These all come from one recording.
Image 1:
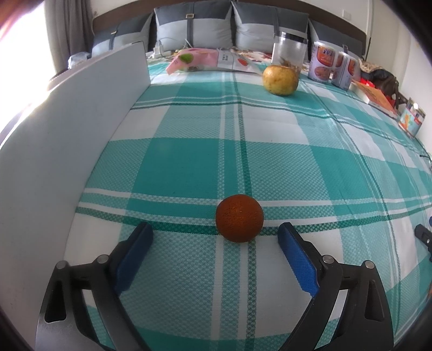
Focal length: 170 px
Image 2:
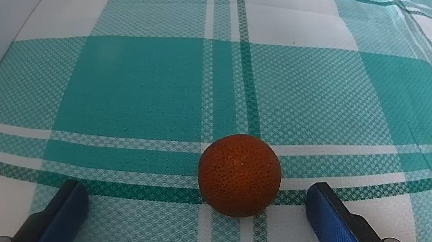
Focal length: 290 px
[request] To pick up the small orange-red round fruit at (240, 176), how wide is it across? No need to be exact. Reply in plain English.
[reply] 0.03 m
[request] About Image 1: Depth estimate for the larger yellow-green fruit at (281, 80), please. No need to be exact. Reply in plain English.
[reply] Maybe 0.22 m.
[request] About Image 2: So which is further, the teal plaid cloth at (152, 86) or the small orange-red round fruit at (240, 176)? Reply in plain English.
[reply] The teal plaid cloth is further.
